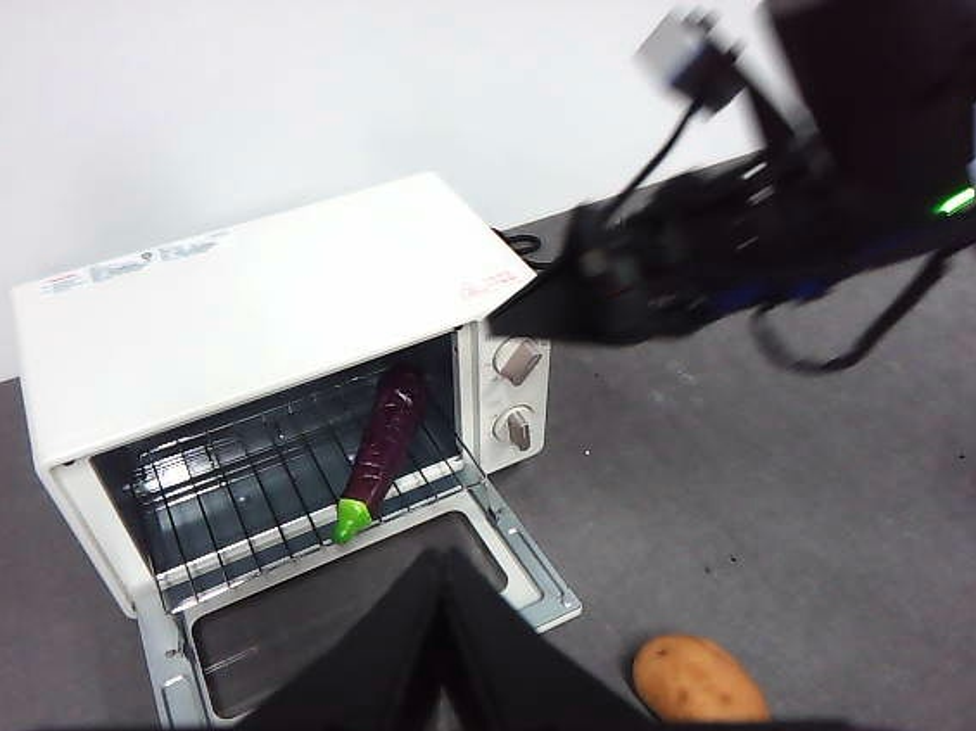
Which half of the photo, right or left, would you crop off to get rid of the brown potato?
[A] left [B] right
B

Rejecting the object shown higher in the frame, which of the eggplant or the brown potato would be chosen?
[A] the eggplant [B] the brown potato
B

Panning which way, left or right, would bring the brown potato through the centre of the view before it exits?
[A] right [B] left
A

